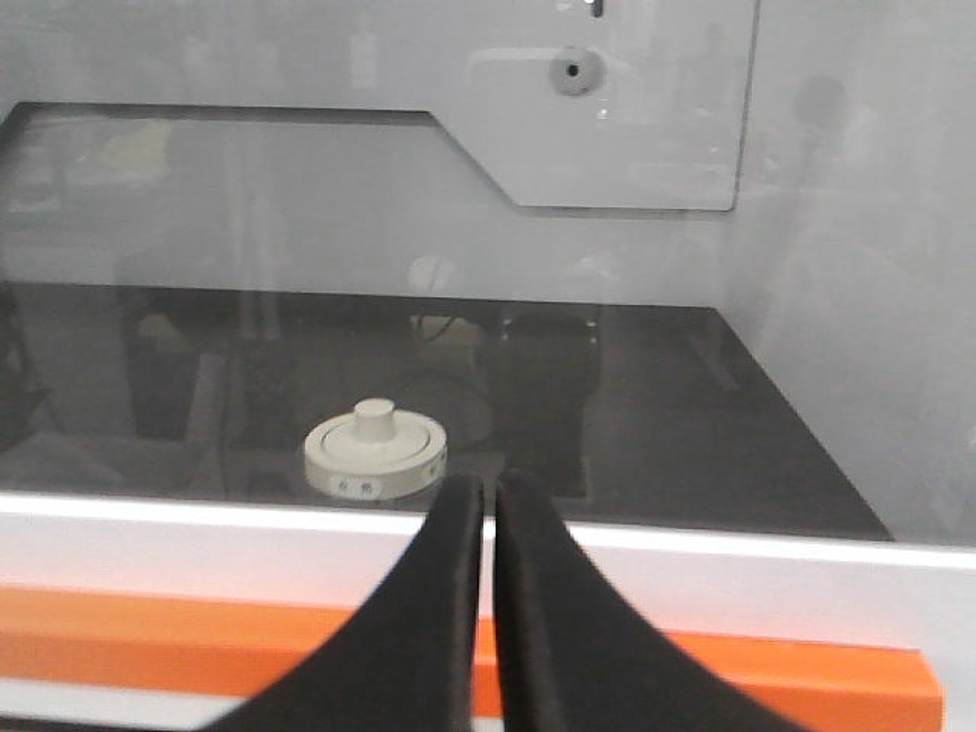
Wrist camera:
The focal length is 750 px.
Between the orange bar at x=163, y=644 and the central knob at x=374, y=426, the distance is 18.0 centimeters.
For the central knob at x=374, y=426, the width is 2.3 centimeters.
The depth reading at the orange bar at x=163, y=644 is 26.9 centimeters.
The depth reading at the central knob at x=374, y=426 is 43.2 centimeters.
